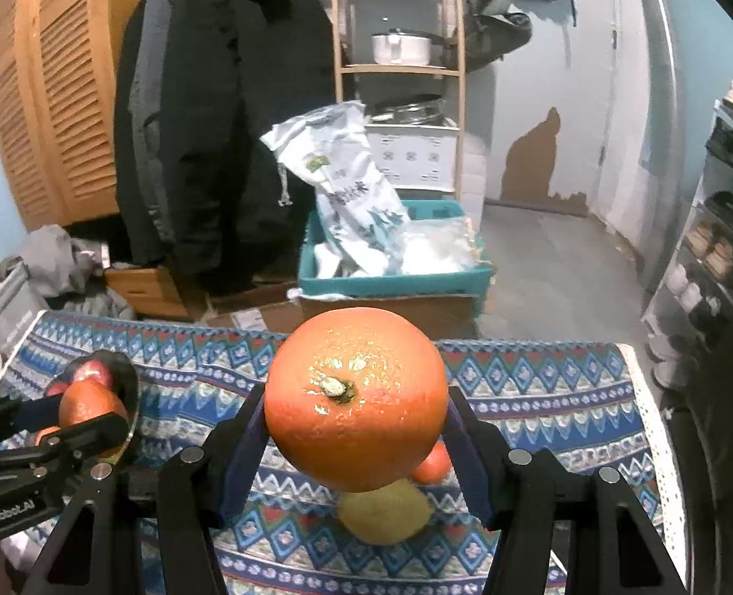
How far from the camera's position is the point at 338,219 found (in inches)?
24.03

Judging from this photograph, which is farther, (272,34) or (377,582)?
(272,34)

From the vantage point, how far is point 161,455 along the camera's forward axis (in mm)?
280

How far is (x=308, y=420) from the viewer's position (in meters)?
0.09

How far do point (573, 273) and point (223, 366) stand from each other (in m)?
1.31

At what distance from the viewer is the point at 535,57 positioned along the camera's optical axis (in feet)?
3.49

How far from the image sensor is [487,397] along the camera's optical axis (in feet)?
1.17

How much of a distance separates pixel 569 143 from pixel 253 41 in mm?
1553

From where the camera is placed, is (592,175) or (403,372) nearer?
(403,372)

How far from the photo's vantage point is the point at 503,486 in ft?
0.21

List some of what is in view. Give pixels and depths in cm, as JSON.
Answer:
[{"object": "yellow fruit", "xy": [382, 518], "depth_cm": 22.3}]

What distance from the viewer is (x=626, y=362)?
33.9 centimetres

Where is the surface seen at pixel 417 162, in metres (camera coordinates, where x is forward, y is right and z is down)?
(0.728, 0.122, -0.321)

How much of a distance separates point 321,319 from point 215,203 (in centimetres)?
61.9

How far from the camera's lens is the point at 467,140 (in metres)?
0.97

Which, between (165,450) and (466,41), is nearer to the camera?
(165,450)

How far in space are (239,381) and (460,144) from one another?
2.224ft

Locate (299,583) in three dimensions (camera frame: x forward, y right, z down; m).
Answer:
(0.206, -0.058, 0.258)
